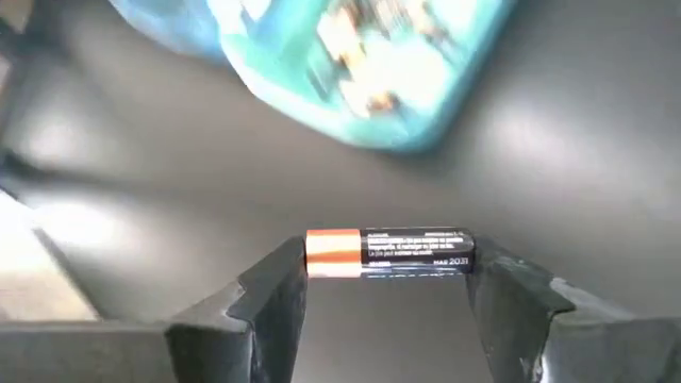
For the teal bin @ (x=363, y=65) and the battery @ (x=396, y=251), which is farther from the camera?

Of the teal bin @ (x=363, y=65) and the battery @ (x=396, y=251), the one sitting further away is the teal bin.

